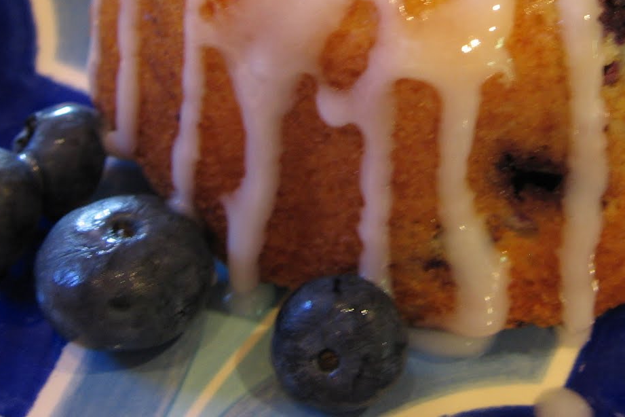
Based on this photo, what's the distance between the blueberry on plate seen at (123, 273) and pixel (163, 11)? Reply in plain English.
I get 1.1 inches.

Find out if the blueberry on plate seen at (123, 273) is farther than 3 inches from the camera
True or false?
True.

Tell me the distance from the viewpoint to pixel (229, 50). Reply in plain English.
Estimated at 6.1 inches.

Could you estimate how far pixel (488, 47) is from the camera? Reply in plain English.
Roughly 5.8 inches from the viewpoint.

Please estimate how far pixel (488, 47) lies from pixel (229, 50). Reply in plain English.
My estimate is 1.1 inches.

